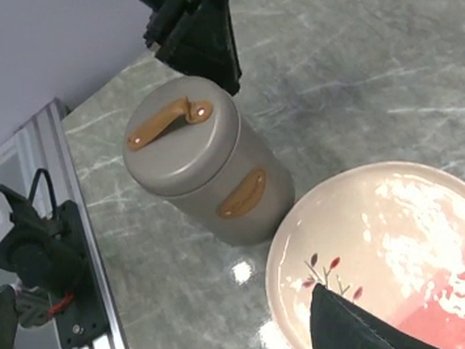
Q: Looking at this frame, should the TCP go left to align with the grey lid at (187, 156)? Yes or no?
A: No
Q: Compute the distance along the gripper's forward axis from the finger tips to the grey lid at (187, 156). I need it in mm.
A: 233 mm
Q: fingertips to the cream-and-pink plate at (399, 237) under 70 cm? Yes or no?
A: Yes
